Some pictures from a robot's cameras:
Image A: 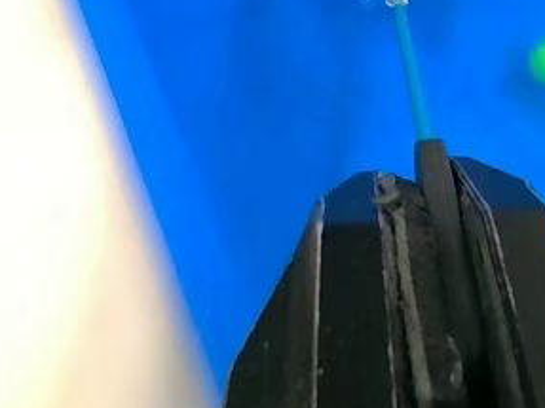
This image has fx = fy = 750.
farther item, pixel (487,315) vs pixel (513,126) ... pixel (513,126)
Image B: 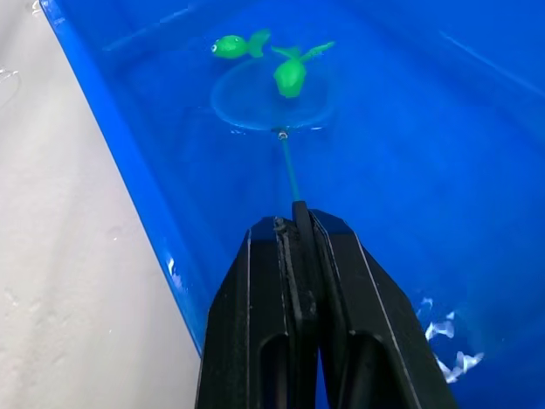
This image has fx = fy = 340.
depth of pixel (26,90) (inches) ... 12
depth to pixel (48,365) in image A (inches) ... 8
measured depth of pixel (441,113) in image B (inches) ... 7
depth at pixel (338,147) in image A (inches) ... 8
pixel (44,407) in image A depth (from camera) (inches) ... 8
